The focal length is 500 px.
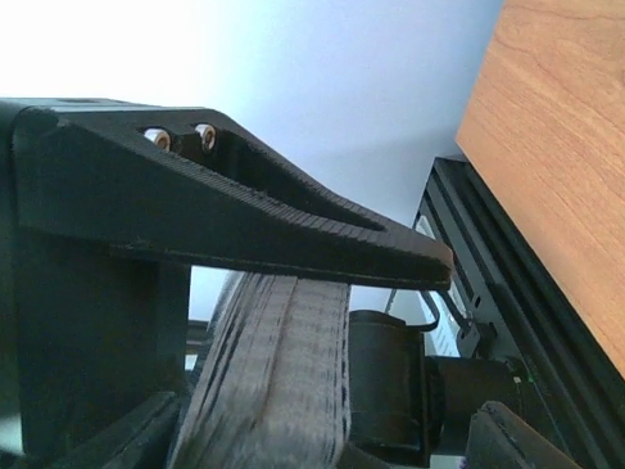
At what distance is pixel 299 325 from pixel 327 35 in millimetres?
456

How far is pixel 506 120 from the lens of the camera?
1.295ft

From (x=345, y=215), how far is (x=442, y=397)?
0.723 ft

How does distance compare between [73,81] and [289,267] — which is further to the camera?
[73,81]

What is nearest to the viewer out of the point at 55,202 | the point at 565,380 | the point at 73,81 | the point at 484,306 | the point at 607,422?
the point at 55,202

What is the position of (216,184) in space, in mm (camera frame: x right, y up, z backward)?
(-17, 9, -88)

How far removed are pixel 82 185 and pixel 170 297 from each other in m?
0.06

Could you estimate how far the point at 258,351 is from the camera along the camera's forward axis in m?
0.07

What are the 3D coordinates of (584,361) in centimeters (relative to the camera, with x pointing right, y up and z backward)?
(15.6, -7.3, -27.9)

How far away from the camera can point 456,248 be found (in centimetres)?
46.7

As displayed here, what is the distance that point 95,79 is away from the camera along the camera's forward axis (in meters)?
0.50

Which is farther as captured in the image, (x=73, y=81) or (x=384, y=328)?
(x=73, y=81)

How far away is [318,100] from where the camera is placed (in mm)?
517

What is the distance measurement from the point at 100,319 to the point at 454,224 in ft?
1.35

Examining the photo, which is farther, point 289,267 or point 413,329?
point 413,329

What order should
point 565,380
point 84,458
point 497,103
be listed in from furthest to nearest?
point 497,103, point 565,380, point 84,458

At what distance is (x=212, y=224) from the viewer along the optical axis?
8.9 centimetres

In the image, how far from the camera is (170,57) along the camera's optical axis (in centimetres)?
49.1

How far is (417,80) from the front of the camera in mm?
506

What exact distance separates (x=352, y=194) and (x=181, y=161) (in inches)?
19.48

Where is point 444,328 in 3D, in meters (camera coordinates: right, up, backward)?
(0.123, -0.087, -0.461)

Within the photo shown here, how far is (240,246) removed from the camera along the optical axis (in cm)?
9.0

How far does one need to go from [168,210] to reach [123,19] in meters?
0.46
